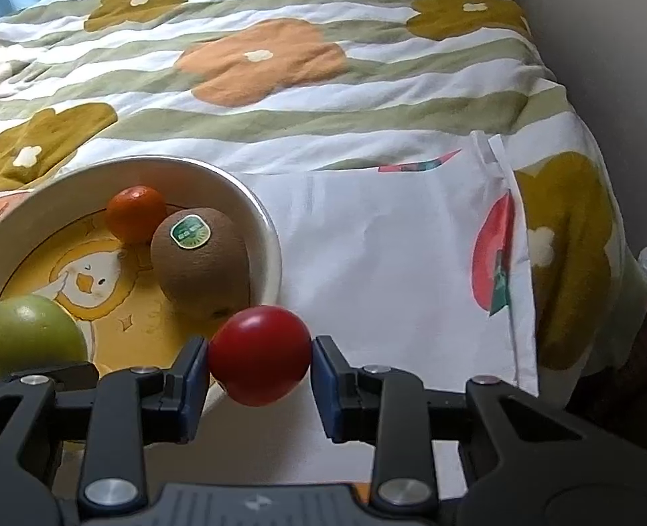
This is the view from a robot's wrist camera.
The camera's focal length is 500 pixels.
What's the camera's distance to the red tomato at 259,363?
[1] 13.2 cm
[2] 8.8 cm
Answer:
1
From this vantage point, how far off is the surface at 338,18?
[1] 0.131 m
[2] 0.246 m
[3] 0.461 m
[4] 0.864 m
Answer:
4
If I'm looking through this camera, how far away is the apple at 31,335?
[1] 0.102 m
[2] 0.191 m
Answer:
2
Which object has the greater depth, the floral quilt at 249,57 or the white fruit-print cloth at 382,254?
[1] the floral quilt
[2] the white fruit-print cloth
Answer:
1
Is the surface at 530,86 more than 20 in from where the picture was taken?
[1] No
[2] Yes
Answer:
2
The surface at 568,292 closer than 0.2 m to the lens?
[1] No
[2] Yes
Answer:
1
